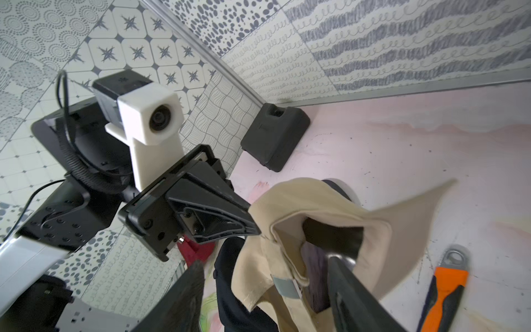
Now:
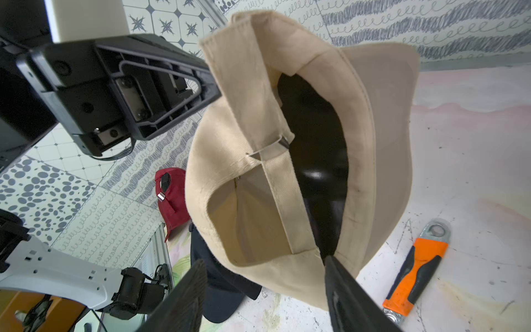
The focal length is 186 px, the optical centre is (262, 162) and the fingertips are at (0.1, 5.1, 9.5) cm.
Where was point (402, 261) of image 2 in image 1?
[426, 291]
